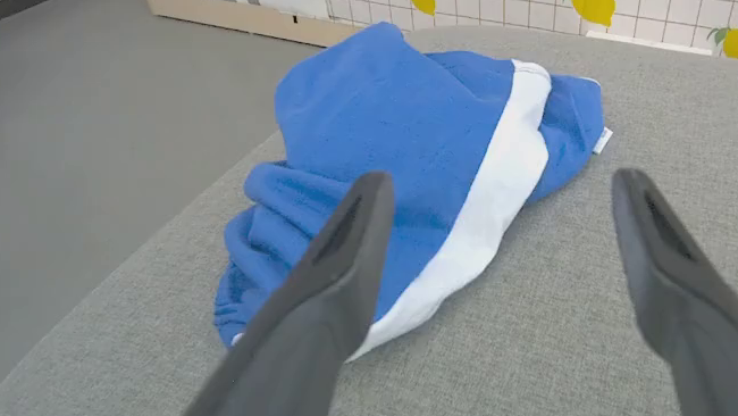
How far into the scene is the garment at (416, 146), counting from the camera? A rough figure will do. Roughly 0.26 metres from the viewpoint.
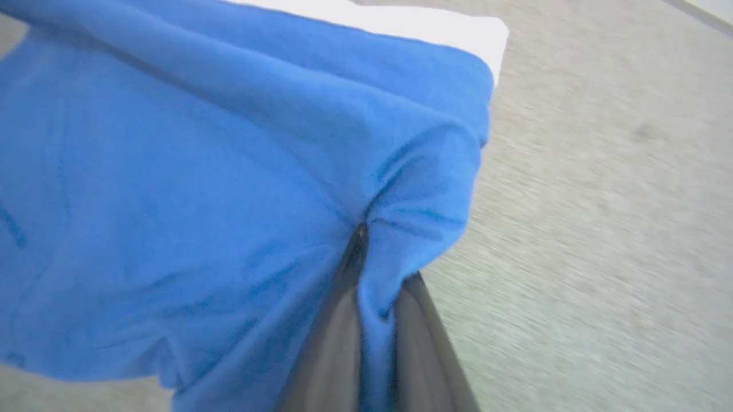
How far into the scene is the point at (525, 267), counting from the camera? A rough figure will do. Roughly 0.12 metres from the viewpoint.
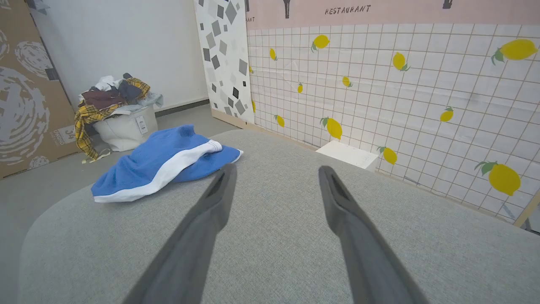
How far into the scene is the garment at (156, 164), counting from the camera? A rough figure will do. Roughly 0.35 metres from the viewpoint.
